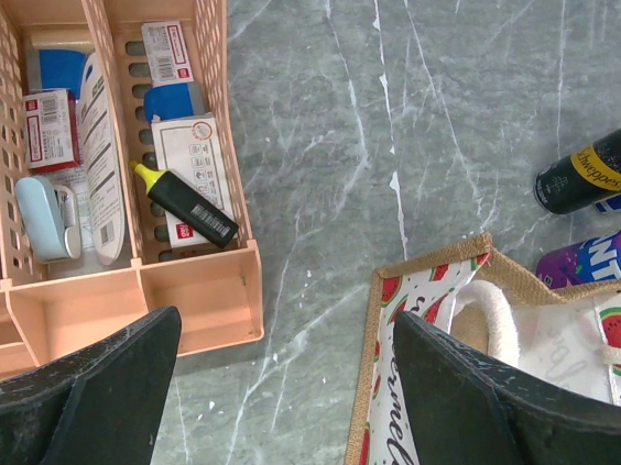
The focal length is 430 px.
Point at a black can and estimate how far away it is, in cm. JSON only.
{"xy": [605, 168], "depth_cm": 39.1}
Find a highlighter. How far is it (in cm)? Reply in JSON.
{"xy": [166, 189], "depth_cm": 33.8}
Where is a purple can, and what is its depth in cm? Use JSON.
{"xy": [612, 256], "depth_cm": 36.1}
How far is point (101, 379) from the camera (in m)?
0.089
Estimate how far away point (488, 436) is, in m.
0.077
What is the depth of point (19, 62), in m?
0.374
